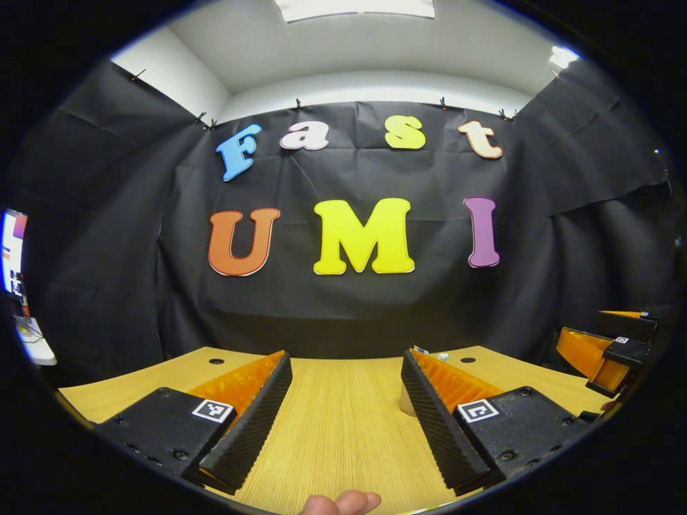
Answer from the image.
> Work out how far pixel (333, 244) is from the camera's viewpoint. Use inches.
24.0 inches
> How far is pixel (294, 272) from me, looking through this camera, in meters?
0.597 meters
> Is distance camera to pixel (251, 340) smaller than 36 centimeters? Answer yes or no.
no
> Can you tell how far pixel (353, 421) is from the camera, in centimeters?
30.0 centimeters
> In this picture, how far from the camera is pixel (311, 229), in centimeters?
62.9 centimeters
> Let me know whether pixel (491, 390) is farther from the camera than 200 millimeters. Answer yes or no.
no
